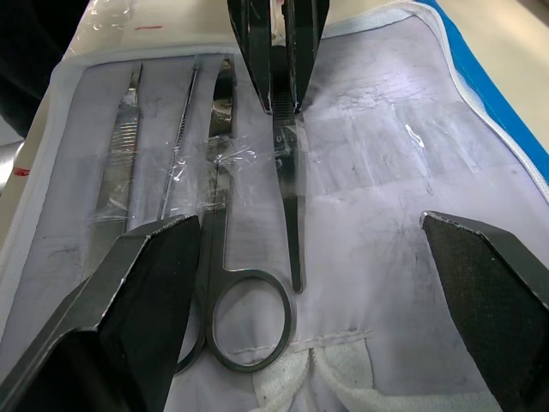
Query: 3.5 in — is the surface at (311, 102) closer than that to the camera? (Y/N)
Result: N
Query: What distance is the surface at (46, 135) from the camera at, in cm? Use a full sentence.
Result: From where the picture was taken, the surface at (46, 135) is about 13.4 cm away.
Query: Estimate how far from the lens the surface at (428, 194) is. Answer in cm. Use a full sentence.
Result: The surface at (428, 194) is at a depth of 10.4 cm.
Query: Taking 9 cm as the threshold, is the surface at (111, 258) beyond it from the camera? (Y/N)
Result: N
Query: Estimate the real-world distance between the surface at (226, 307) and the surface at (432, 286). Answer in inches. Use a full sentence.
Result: distance from the surface at (226, 307) to the surface at (432, 286) is roughly 2.2 in
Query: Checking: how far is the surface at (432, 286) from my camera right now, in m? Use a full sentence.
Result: The surface at (432, 286) is at a depth of 0.088 m.
